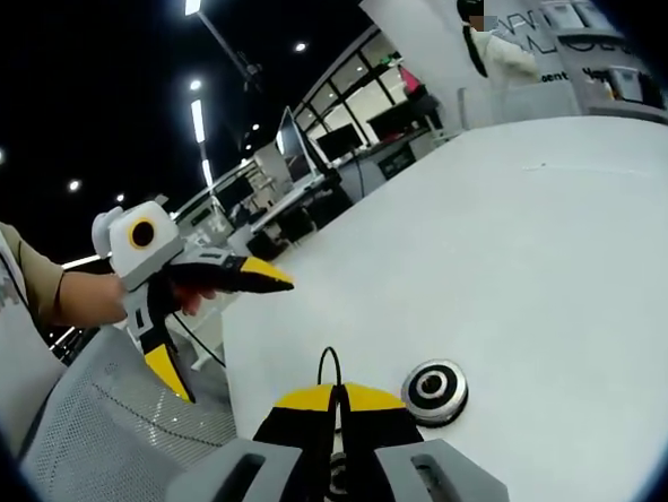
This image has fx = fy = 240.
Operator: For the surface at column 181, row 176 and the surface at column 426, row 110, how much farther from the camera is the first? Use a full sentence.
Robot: In this image, the surface at column 181, row 176 is behind the surface at column 426, row 110 by roughly 1644 mm.
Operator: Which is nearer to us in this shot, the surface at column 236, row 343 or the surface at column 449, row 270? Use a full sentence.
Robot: Of the surface at column 236, row 343 and the surface at column 449, row 270, the lower depth value goes to the surface at column 449, row 270.
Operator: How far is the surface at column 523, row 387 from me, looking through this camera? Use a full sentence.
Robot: The surface at column 523, row 387 is at a depth of 93 mm.
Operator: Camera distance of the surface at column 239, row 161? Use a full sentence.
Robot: The camera sees the surface at column 239, row 161 at a depth of 4419 mm.
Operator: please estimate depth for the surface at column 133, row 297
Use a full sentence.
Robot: The z-distance from the camera to the surface at column 133, row 297 is 159 mm.
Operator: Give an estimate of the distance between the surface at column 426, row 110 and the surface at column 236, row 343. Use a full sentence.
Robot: The segment joining the surface at column 426, row 110 and the surface at column 236, row 343 has a length of 2426 mm.
